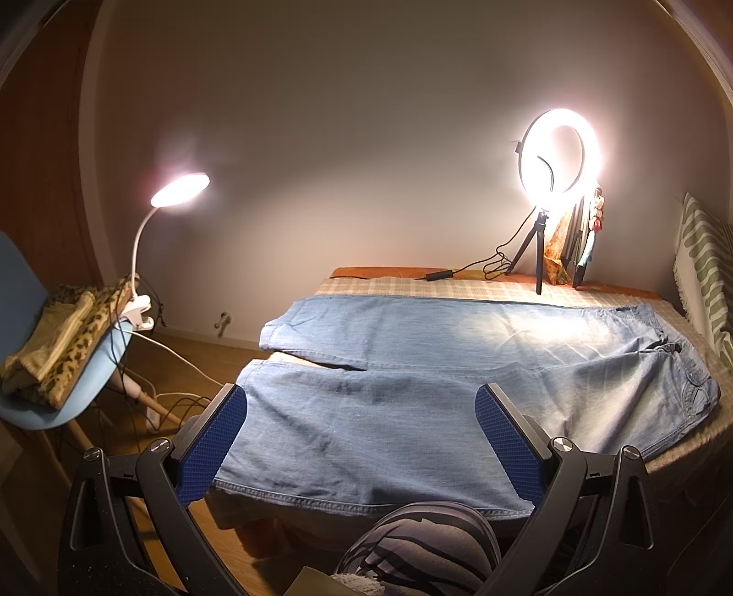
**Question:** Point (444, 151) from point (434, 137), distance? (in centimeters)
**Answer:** 4 centimeters

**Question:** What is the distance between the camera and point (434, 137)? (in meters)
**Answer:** 0.55 meters

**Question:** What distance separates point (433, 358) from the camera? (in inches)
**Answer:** 16 inches

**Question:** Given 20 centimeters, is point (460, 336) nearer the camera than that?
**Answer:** no

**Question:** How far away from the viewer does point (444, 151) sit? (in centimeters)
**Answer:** 56 centimeters

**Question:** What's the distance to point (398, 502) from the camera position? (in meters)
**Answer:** 0.21 meters

